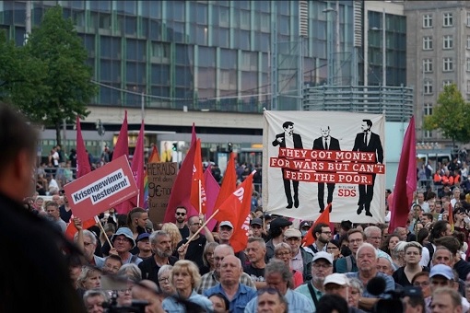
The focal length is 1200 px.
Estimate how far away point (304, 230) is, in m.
17.422
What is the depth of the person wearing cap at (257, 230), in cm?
1500.4
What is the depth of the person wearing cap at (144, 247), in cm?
1217.2
